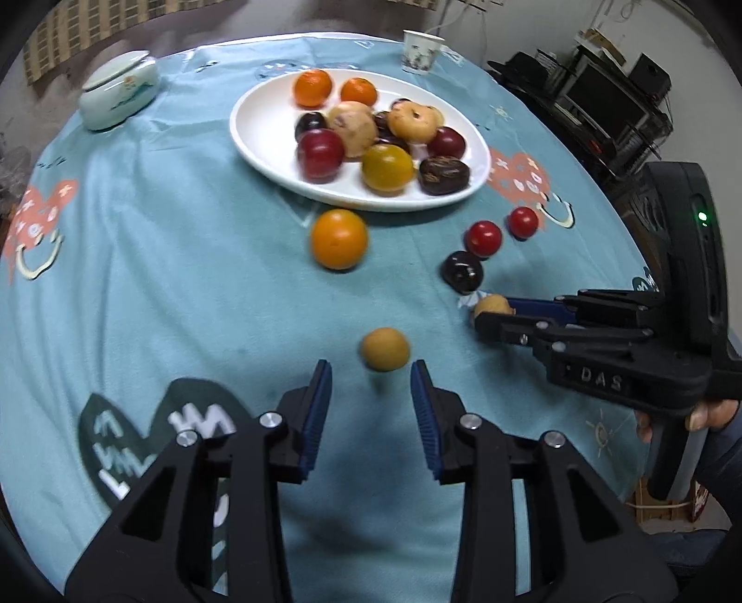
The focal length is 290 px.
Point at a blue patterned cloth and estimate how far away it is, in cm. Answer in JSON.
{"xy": [181, 269], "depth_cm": 16.2}
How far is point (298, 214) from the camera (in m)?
0.201
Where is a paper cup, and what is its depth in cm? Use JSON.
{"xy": [423, 53], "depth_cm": 35.8}
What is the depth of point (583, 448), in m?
0.160
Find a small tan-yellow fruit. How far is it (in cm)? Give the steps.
Pixel: (385, 348)
Endpoints: (364, 360), (406, 339)
Size in pixels = √((406 − 364)² + (360 − 339)²) = 47 px
True size ≈ 2.7 cm
Distance from the camera = focal length × true size ÷ size in pixels = 290 × 2.7 ÷ 47 = 16.7 cm
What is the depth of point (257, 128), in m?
0.220
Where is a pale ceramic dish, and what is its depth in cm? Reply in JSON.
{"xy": [264, 118], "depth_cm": 23.1}
